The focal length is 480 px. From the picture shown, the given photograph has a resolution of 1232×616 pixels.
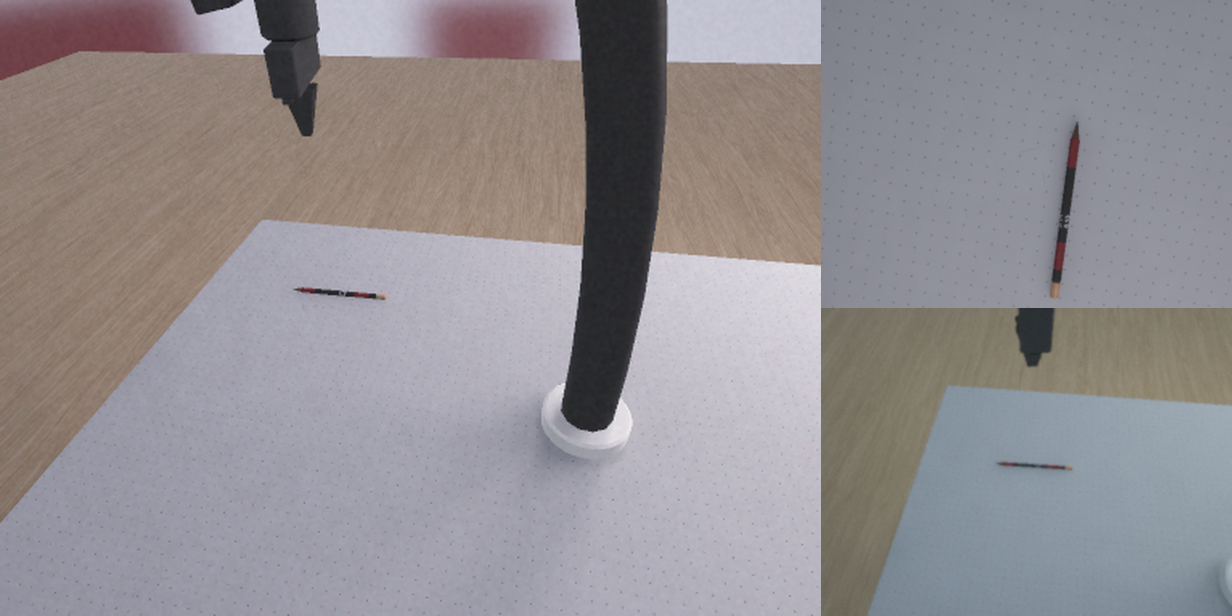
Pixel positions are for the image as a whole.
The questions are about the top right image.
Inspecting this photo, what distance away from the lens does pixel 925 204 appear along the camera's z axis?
37.2cm

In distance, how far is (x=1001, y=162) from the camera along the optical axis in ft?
1.20

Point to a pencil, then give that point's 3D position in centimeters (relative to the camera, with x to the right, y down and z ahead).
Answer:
(1065, 213), at (3.0, 4.6, 36.0)

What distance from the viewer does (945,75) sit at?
36.5 cm

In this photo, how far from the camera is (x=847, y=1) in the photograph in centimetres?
36.6

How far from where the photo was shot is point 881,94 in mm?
368

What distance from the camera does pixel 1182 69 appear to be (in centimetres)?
35.7

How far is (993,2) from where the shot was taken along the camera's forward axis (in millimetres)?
361

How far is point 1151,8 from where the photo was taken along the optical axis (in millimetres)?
356
